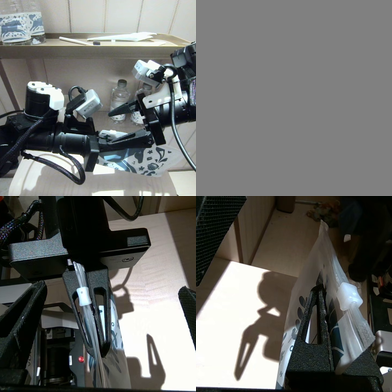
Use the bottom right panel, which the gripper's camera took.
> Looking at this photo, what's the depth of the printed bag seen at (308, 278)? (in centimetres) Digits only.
15.3
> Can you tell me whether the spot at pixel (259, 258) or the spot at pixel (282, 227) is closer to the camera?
spot at pixel (259, 258)
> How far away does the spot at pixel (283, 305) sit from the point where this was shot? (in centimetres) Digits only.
31.1
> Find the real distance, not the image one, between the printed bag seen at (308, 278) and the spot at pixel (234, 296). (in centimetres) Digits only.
19.2
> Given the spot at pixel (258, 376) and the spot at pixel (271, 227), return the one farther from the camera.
spot at pixel (271, 227)
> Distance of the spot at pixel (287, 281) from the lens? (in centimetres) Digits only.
34.3
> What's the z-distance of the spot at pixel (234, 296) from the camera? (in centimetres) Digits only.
30.8
